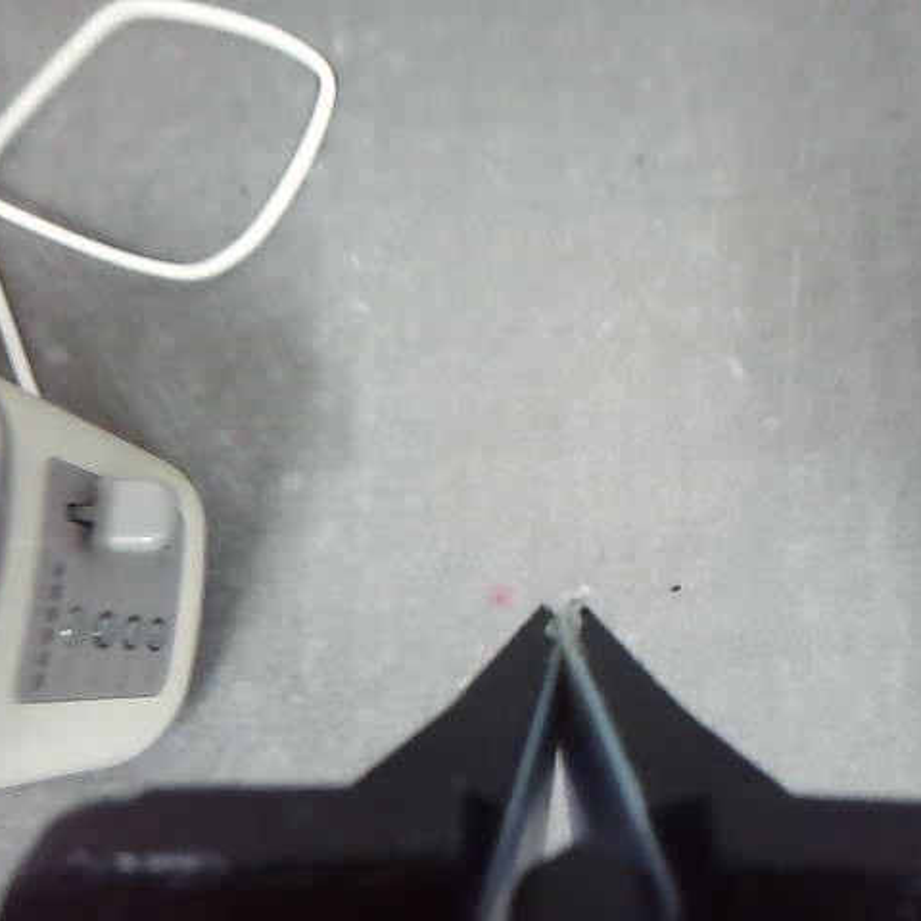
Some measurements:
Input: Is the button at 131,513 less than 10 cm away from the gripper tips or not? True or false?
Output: False
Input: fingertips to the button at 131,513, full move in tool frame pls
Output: 16.1 cm to the left, 6.1 cm down and 18.3 cm forward
